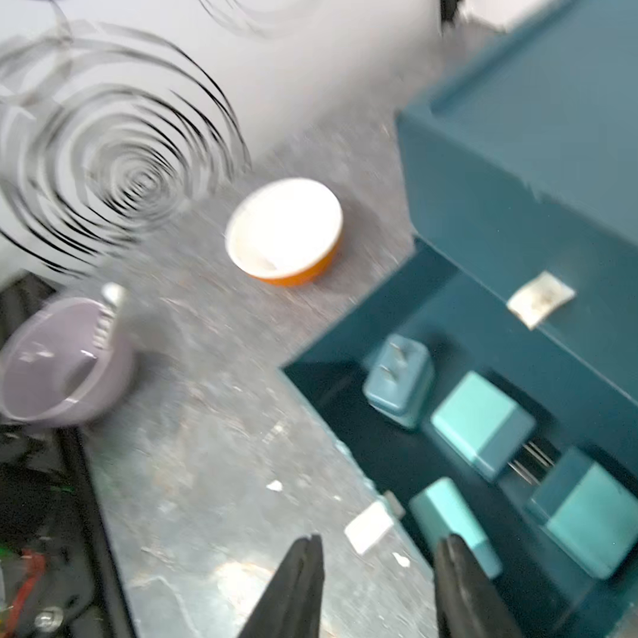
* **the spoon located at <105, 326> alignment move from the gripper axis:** 22.2 cm left, 5.6 cm down.
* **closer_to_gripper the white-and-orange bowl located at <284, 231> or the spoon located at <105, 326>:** The spoon.
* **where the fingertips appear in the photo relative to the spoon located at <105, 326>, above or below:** Below.
